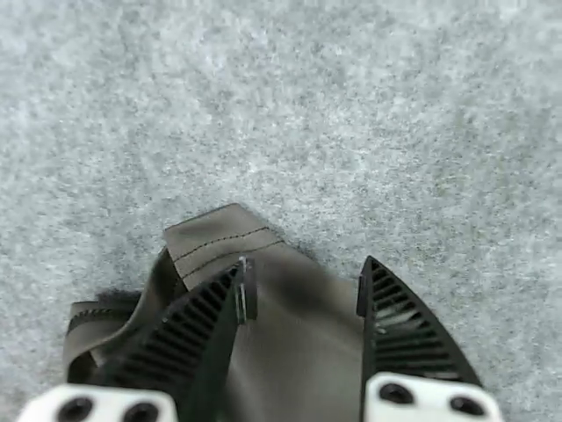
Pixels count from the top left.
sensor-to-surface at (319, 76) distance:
13.6cm
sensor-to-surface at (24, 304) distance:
18.1cm
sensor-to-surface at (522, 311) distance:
17.9cm
